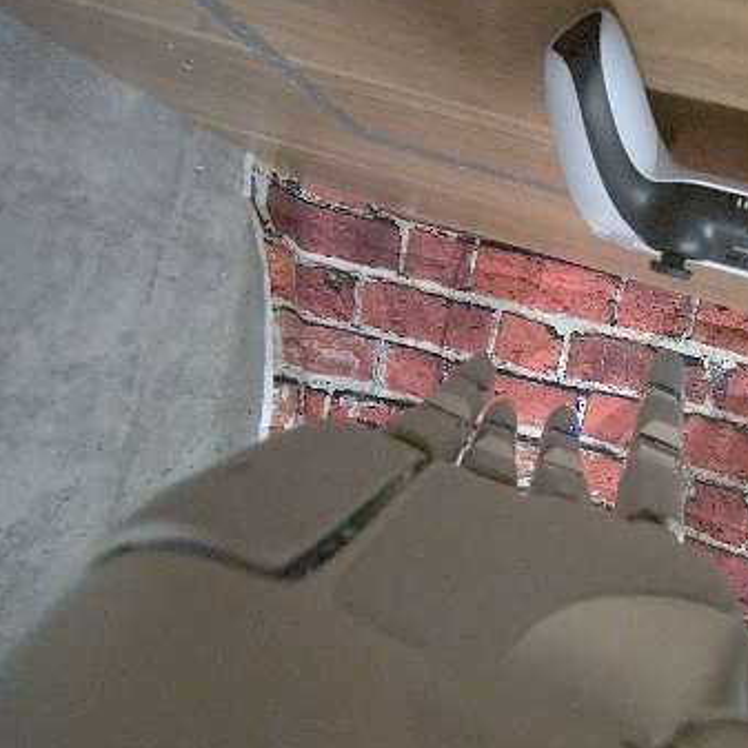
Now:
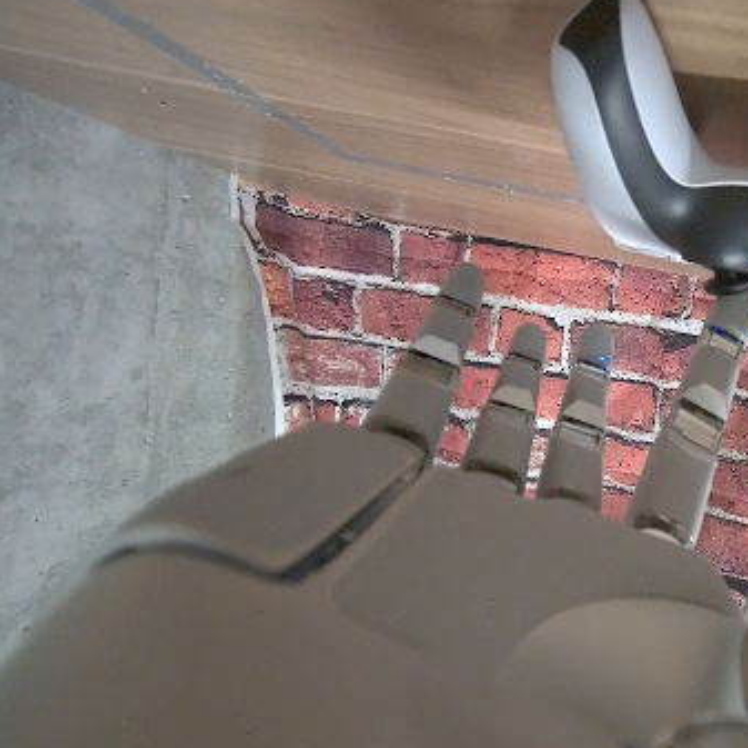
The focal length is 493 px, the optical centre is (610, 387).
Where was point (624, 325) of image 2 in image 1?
[624, 340]
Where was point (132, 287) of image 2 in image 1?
[133, 249]
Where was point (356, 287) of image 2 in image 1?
[359, 278]
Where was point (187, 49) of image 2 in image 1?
[218, 0]
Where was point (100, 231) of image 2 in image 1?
[109, 190]
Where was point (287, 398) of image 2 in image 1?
[277, 379]
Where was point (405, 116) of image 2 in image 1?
[426, 90]
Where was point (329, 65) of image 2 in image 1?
[357, 25]
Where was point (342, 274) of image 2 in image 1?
[347, 264]
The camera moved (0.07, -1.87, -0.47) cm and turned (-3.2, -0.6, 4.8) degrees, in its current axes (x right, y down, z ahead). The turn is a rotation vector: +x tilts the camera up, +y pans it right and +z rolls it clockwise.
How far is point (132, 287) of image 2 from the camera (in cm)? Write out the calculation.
In image 1: (133, 249)
Lens distortion: small, but non-square pixels can throw off triangulation
Depth by eye ~ 43.1 cm
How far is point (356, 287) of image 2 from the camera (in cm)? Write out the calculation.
In image 1: (359, 278)
Lens distortion: small, but non-square pixels can throw off triangulation
Depth by eye ~ 63.8 cm
